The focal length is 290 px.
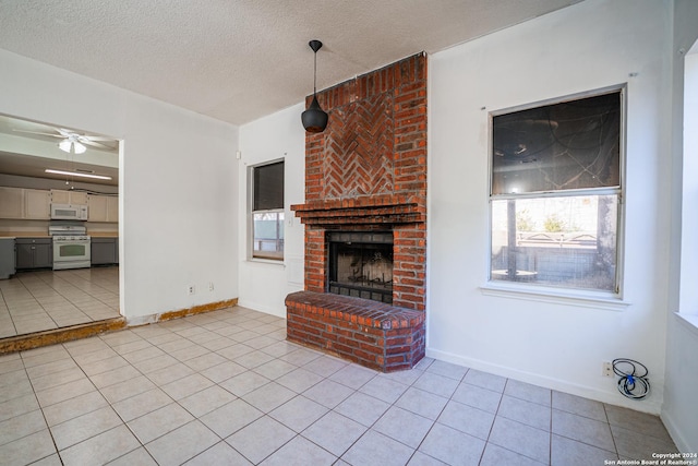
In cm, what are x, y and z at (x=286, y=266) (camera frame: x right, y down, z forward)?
(-88, 48, 403)

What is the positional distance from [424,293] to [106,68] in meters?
4.10

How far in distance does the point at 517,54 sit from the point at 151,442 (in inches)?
152

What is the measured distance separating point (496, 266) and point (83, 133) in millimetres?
4819

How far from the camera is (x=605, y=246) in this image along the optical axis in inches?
84.9

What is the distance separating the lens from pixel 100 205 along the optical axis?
8.64 meters

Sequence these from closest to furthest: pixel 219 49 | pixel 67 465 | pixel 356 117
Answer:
pixel 67 465 < pixel 219 49 < pixel 356 117

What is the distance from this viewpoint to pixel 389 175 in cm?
300

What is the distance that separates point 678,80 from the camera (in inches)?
70.6

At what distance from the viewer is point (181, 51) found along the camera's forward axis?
2.77 meters

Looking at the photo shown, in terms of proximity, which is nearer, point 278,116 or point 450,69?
point 450,69

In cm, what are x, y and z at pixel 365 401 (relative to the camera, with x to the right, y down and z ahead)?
(13, 125, 213)

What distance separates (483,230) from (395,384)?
5.02 ft

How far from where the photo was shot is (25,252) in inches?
279

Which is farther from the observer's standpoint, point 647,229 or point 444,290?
point 444,290

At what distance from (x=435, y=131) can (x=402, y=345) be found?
2063 millimetres

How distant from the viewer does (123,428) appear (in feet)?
5.95

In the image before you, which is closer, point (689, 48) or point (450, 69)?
point (689, 48)

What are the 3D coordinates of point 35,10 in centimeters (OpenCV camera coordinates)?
(-245, -174, 224)

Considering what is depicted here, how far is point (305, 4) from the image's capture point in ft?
7.13

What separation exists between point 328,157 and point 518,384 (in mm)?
2941

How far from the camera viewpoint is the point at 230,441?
67.1 inches

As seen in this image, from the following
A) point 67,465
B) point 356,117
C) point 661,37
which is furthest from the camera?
point 356,117
